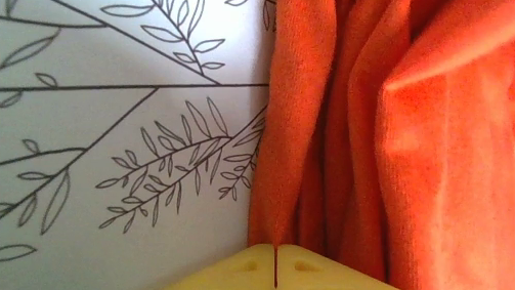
What is the current distance between the fingertips and the orange cloth near (x=387, y=174)?
0.036 m.
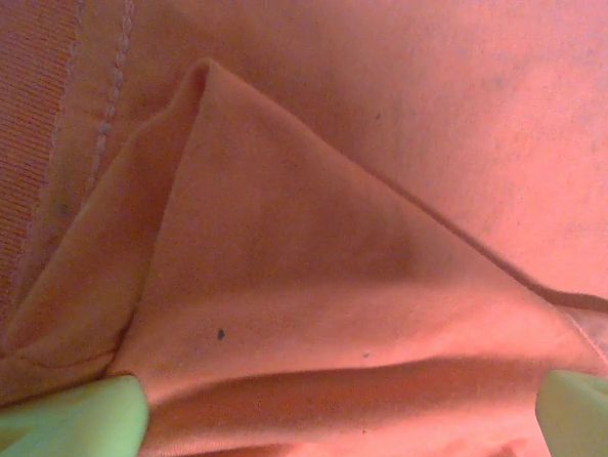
What is the current distance between the fingertips and the orange cloth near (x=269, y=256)?
0.041 m.
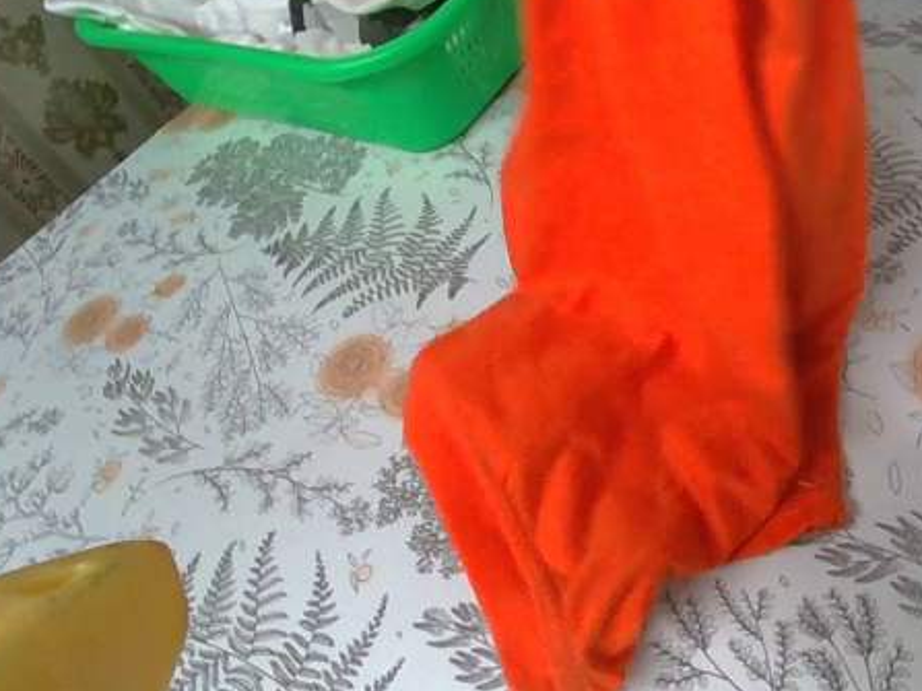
What is the current distance between the fingertips and the orange cloth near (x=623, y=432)?
0.214 m.
